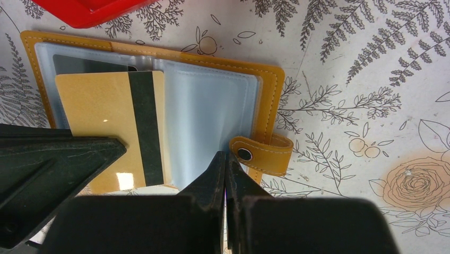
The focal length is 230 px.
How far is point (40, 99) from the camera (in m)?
0.165
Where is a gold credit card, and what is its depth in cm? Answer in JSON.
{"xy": [101, 117], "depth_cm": 13.2}
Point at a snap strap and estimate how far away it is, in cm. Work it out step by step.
Location: (262, 153)
Opposite edges: (229, 144), (289, 158)
Apparent span = √((289 - 229)² + (158 - 144)²) = 62 px
Actual span ≈ 3.6 cm
Distance from the camera = focal length × actual span / apparent span = 230 × 3.6 / 62 = 13.4 cm
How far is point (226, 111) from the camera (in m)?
0.134
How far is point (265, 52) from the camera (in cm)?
12.3
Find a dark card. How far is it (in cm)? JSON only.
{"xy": [91, 63], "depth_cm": 13.4}
